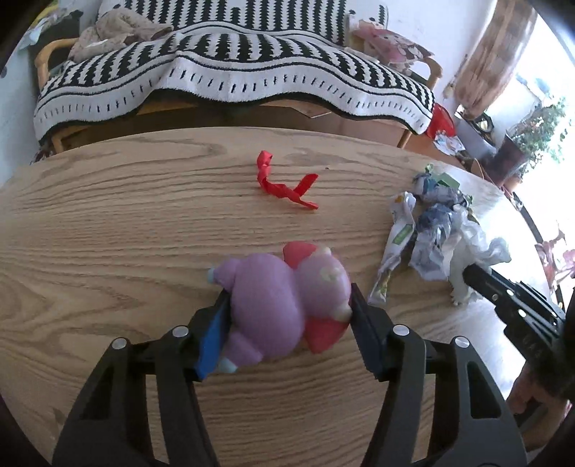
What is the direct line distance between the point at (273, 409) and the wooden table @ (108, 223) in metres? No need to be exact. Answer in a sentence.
In the real scene, the point at (273, 409) and the wooden table @ (108, 223) are separated by 0.17 m, point to point.
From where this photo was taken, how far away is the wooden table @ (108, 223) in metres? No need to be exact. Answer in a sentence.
Relative to the camera, the wooden table @ (108, 223) sits at a depth of 0.13 m.
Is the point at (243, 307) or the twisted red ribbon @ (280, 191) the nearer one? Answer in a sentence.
Between the point at (243, 307) and the twisted red ribbon @ (280, 191), the one more in the foreground is the point at (243, 307).
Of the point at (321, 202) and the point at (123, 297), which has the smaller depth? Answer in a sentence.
Of the point at (123, 297) and the point at (321, 202), the one nearer the lens is the point at (123, 297).
